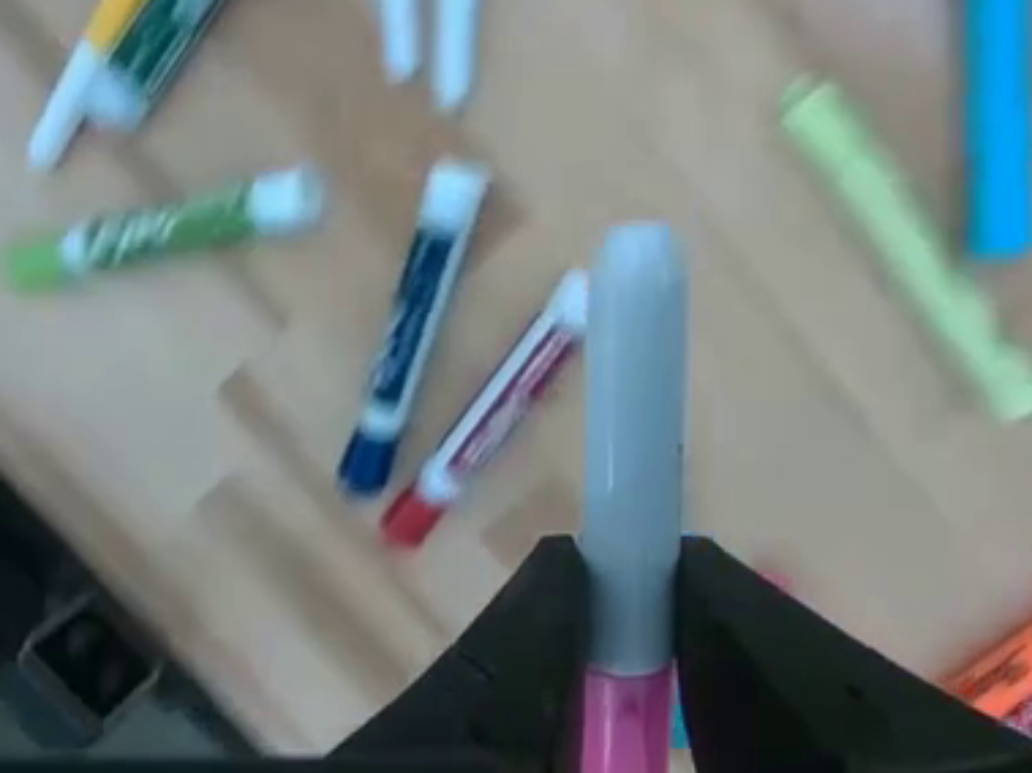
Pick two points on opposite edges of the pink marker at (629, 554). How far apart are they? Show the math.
Actual size ≈ 1.1 cm
Edges: (580, 553), (675, 556)
Size in the image = √((675 - 580)² + (556 - 553)²) = 95 px
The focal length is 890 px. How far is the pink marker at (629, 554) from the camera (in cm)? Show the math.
Distance = focal length · actual size / size in the image = 890 · 1.1 / 95 = 10.3 cm
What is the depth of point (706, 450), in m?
0.301
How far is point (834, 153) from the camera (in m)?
0.253
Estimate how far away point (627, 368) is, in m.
0.091
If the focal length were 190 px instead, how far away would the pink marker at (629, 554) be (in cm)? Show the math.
Distance = focal length · actual size / size in the image = 190 · 1.1 / 95 = 2.2 cm
